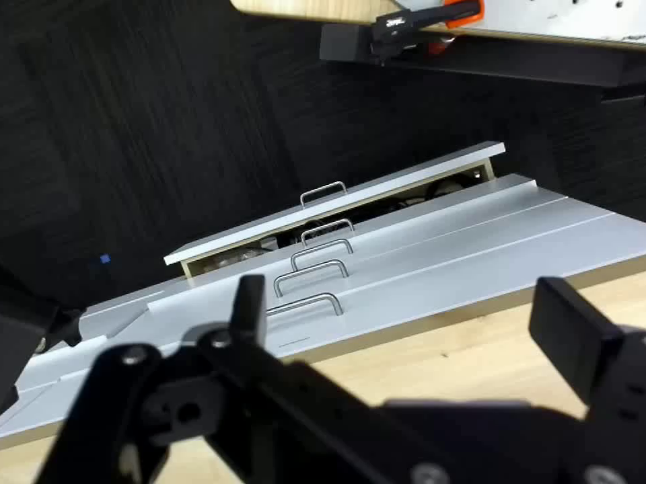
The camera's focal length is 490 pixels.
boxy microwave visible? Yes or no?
no
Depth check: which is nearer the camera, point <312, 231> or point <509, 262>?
point <509, 262>
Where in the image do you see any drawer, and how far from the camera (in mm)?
<338, 202>, 1063 millimeters
